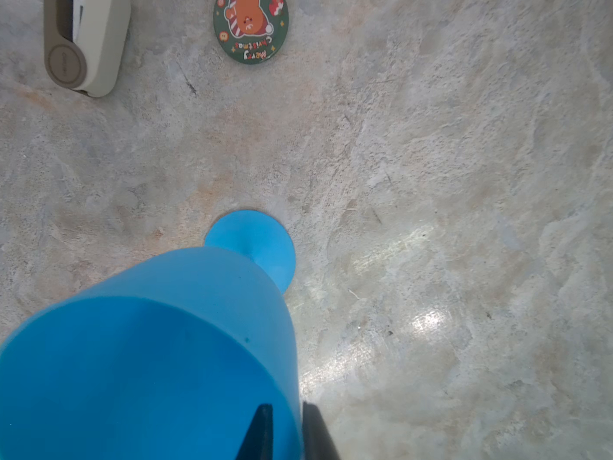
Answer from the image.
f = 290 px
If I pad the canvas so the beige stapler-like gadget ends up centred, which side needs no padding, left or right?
right
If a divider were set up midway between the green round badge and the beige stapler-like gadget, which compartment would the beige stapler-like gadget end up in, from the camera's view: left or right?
left
